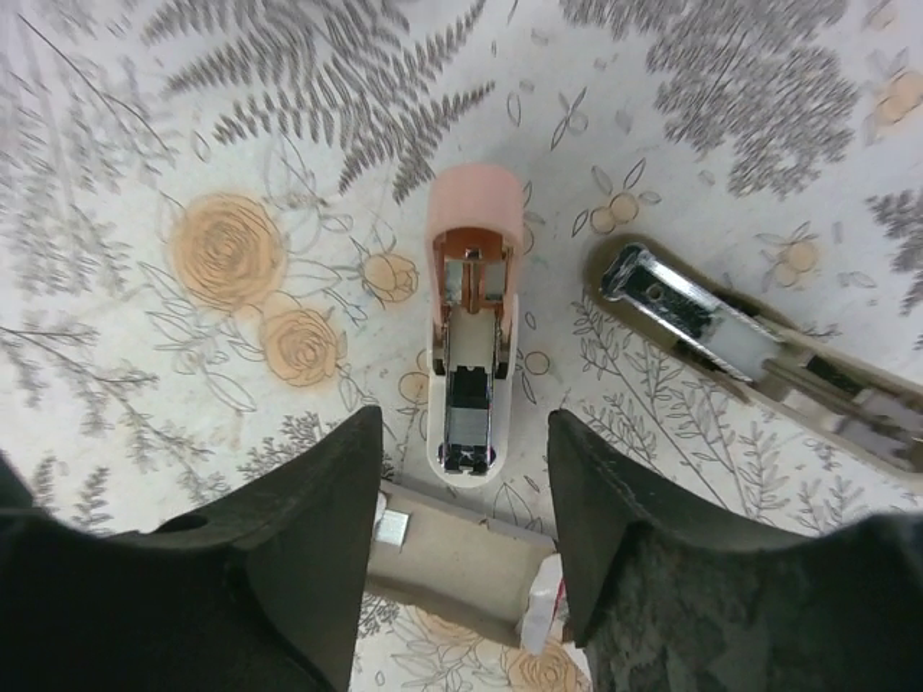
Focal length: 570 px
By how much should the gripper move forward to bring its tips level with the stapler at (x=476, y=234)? Roughly 1.6 cm.
